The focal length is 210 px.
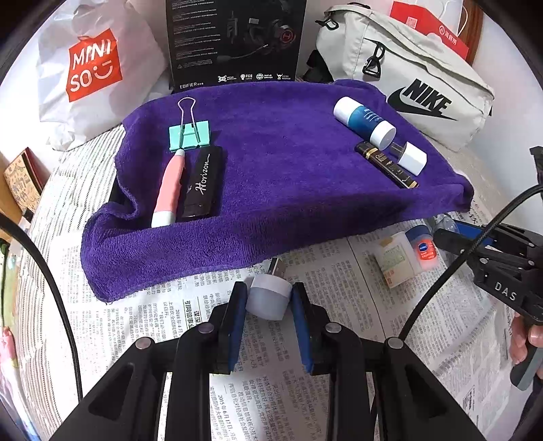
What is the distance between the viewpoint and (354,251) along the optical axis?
0.478 ft

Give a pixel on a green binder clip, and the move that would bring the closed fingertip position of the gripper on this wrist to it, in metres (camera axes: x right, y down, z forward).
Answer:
[189, 135], offset (-0.077, -0.134, 0.048)

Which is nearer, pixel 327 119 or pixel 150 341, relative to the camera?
pixel 150 341

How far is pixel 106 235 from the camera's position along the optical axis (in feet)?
0.32

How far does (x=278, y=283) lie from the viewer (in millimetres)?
110

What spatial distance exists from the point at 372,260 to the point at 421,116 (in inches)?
11.96

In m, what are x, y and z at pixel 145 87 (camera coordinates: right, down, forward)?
(-0.182, -0.219, 0.208)

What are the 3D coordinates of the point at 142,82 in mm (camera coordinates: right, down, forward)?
(-181, -220, 198)

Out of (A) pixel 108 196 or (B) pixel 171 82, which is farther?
(B) pixel 171 82

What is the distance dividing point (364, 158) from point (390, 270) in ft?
0.43

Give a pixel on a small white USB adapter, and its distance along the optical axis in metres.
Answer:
[268,299], 0.107 metres

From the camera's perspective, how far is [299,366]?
0.343 ft

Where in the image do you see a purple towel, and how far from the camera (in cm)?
(288,163), 18.0 cm

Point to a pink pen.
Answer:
(169, 189)

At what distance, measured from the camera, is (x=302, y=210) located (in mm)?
115

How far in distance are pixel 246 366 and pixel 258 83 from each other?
0.947 feet

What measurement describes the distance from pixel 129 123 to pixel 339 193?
0.24m

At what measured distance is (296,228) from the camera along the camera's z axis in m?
0.12

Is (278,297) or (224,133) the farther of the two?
(224,133)

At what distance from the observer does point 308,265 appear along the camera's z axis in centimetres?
13.9

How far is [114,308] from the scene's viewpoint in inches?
4.37
